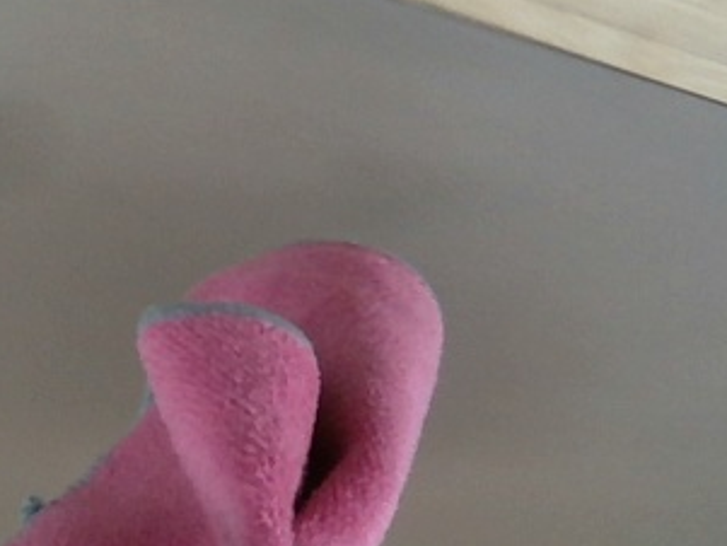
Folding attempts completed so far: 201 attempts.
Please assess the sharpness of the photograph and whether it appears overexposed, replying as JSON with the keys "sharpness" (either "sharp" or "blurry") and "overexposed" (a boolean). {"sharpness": "blurry", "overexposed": false}
Estimate the true distance between the cloth at (276, 426) and the point at (237, 402). From the cloth at (276, 426) to the point at (237, 402) it is 0.8 cm.
Between the cloth at (276, 426) and the point at (711, 1), what's closest to the camera? In the depth comparison of the cloth at (276, 426) and the point at (711, 1), the closer one is the cloth at (276, 426).
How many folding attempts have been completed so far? 201 attempts
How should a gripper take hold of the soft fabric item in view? Pinch a raised fold of the fabric gently between the fingers and lift it slowly.
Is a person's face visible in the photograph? No, none is visible.
